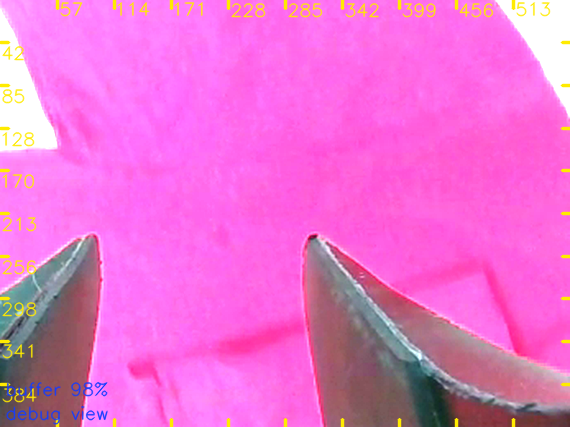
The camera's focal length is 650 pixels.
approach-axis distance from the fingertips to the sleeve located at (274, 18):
14.6 centimeters
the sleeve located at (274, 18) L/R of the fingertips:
Right
